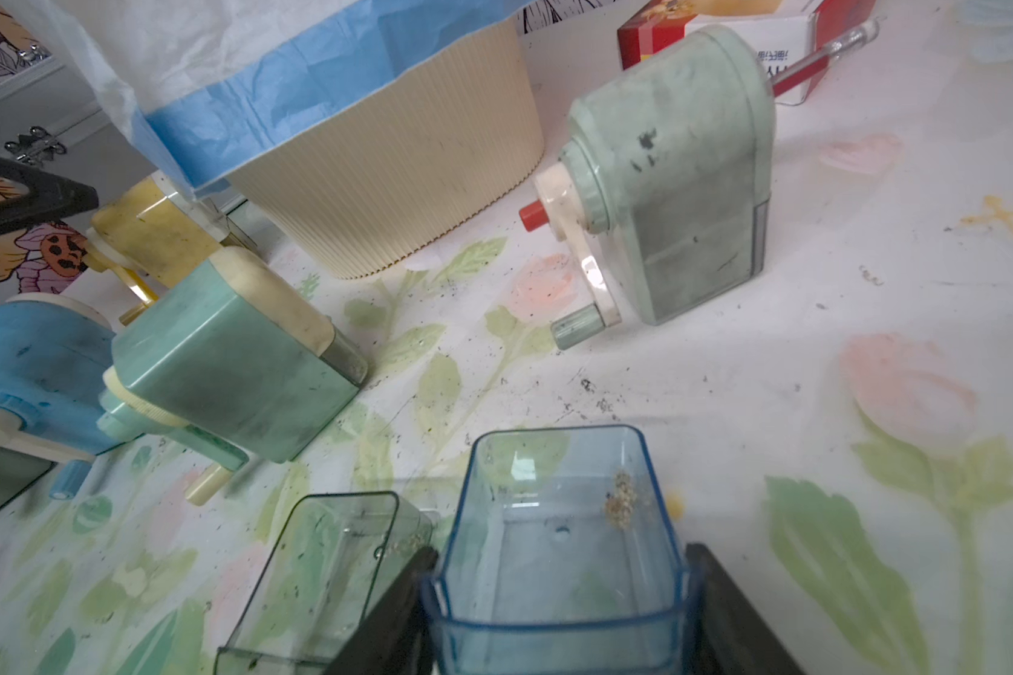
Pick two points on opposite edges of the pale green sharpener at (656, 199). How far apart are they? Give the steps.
Physical size ≈ 8.8 cm
Edges: (600, 87), (706, 299)
Apparent size = √((706 − 600)² + (299 − 87)²) = 237 px
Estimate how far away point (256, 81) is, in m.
0.150
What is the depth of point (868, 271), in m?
0.166
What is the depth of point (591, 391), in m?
0.175
